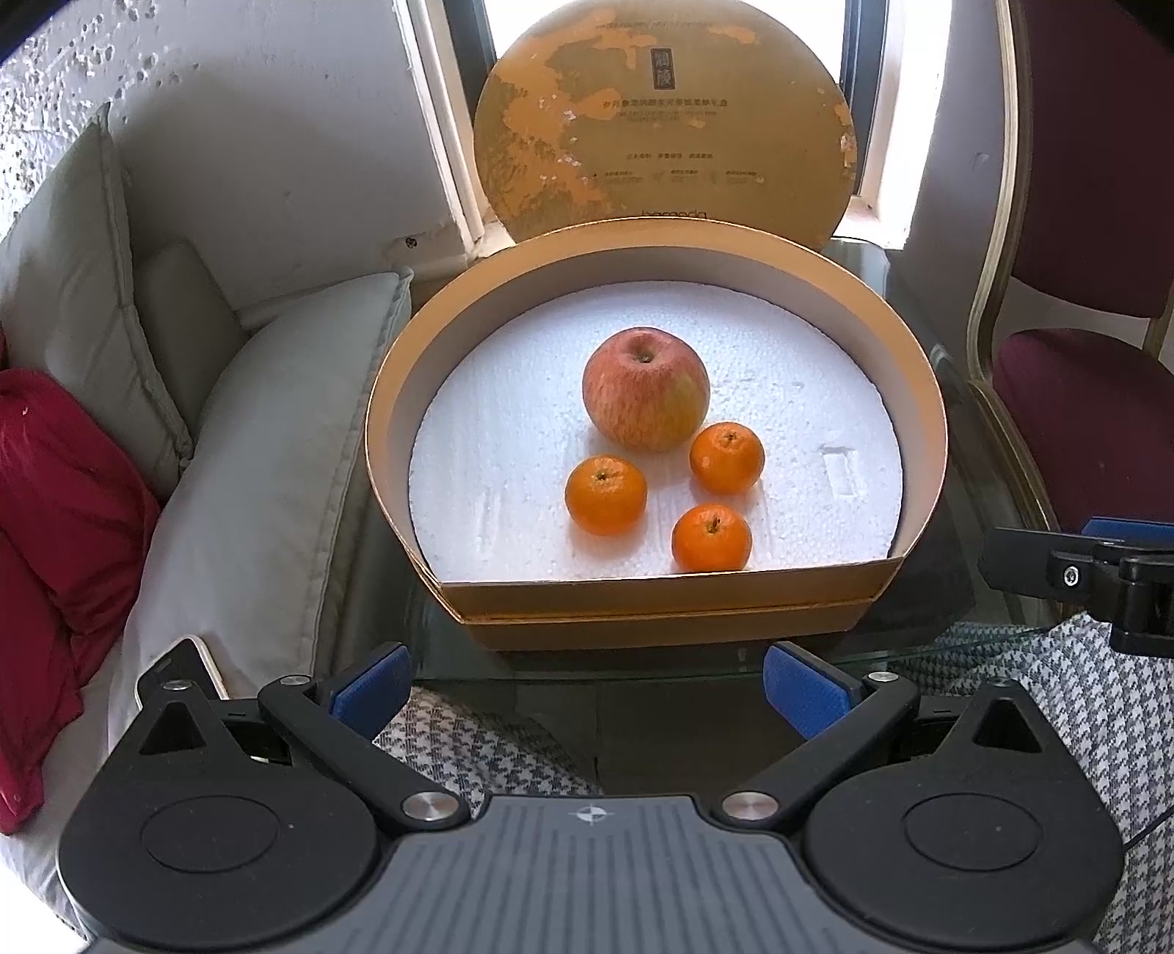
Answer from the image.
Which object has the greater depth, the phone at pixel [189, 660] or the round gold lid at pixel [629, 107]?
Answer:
the round gold lid
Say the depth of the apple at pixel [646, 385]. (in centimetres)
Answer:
about 31.6 centimetres
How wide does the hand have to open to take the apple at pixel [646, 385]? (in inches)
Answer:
about 3.1 inches
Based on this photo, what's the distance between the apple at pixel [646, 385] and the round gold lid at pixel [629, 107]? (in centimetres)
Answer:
about 30.7 centimetres
